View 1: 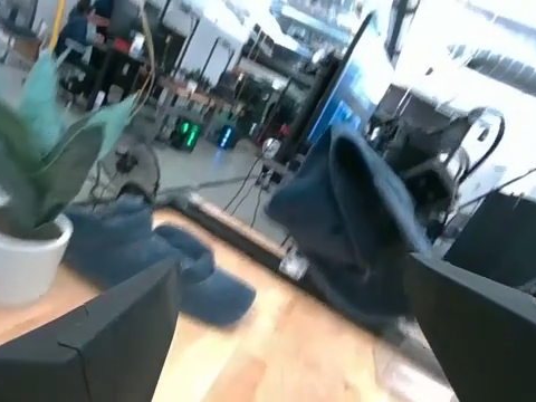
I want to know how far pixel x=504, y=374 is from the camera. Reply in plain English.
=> Somewhere near 70 millimeters.
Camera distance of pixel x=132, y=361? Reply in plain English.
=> Roughly 74 millimeters from the viewpoint.
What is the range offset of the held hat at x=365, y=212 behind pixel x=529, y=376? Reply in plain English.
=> 235 millimeters farther.
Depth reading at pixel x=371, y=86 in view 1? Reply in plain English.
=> Looks like 1424 millimeters.
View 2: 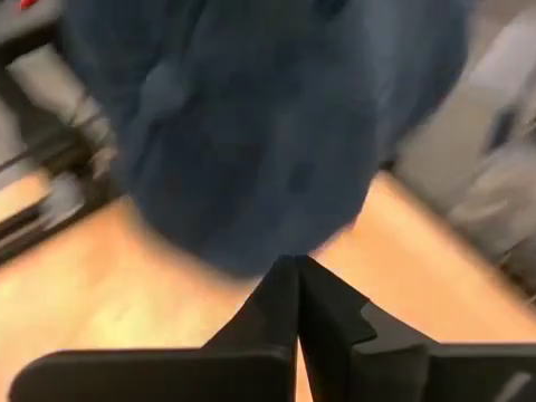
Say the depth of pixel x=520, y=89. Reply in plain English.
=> 640 millimeters or so.
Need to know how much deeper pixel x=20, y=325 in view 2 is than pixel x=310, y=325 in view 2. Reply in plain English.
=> Around 386 millimeters deeper.
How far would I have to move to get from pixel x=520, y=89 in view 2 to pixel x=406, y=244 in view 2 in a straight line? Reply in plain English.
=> That's roughly 424 millimeters.
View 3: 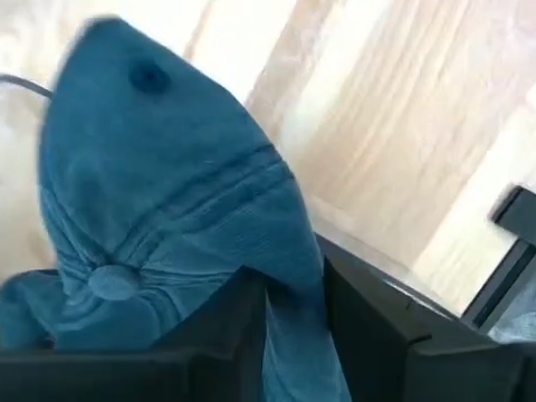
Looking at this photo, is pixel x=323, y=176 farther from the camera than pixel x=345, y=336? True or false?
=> true
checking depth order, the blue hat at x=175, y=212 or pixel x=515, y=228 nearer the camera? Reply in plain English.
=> Looks like the blue hat at x=175, y=212.
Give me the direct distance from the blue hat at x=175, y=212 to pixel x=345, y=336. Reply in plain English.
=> Somewhere around 57 millimeters.
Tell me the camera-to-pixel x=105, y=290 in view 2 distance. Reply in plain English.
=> Around 473 millimeters.
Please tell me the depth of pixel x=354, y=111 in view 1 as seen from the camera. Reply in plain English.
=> Pixel x=354, y=111 in view 1 sits about 1415 millimeters away.
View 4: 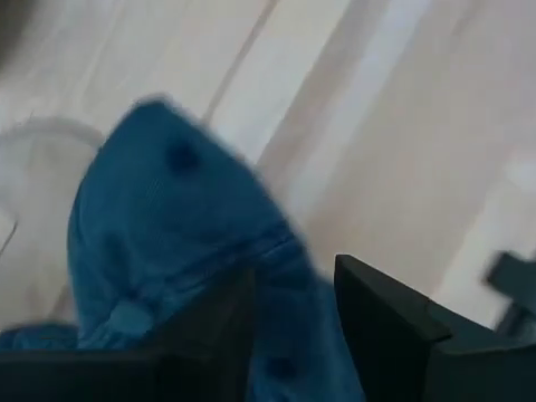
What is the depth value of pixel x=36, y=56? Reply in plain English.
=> It's 244 millimeters away.
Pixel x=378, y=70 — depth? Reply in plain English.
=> Maybe 243 millimeters.
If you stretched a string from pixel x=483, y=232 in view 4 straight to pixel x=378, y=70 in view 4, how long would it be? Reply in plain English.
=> Around 127 millimeters.
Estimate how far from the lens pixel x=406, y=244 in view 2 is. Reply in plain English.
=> It's roughly 431 millimeters from the lens.
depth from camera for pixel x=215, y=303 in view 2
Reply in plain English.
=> Looks like 434 millimeters.
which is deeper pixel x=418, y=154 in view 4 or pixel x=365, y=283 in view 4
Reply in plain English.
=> Pixel x=418, y=154 in view 4.
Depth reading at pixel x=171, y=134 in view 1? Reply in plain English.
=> It's about 5128 millimeters away.
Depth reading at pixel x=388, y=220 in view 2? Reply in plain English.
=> Maybe 456 millimeters.
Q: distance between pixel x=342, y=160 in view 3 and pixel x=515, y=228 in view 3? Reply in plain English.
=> Roughly 109 millimeters in a straight line.
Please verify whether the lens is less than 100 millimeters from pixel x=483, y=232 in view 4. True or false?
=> false
